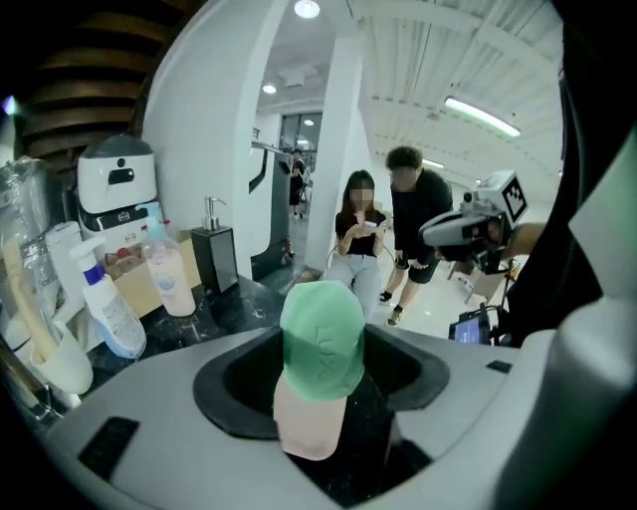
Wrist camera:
Q1. Depth-wise, the point at (218, 129) or the point at (278, 356): which comes first?
A1. The closer one is the point at (278, 356).

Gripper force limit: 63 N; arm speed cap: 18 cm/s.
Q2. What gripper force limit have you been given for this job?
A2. My gripper force limit is 63 N.

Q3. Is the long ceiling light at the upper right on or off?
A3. On

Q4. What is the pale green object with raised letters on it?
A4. It looks like a bar of soap with LUX marked on it.

Q5. what is distance of the black dispenser seen at (215, 258) to the camera
A rough figure will do.
A5. It's 24 cm away.

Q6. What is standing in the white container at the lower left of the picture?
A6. It is a light-coloured, wooden-looking utensil or brush handle.

Q7. What's the z-distance of the point at (372, 139) from the camera? A rough figure will do.
A7. 358 cm.

